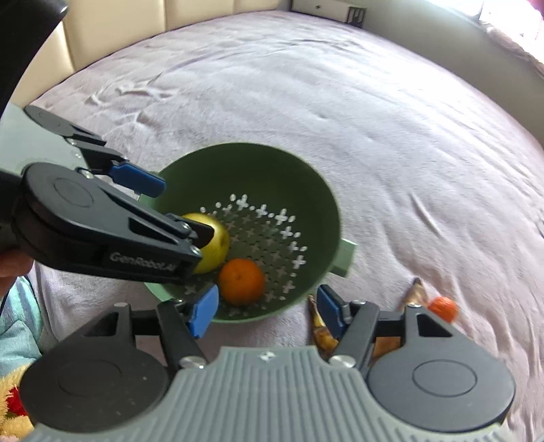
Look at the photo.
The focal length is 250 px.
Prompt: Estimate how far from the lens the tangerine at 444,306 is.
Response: Approximately 22.0cm.

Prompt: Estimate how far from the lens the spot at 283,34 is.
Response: Approximately 82.2cm.

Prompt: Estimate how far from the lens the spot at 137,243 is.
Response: Approximately 7.9cm.

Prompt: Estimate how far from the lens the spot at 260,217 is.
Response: Approximately 31.7cm.

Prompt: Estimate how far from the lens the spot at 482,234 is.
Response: Approximately 32.3cm.

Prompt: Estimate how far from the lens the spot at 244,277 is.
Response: Approximately 23.9cm.

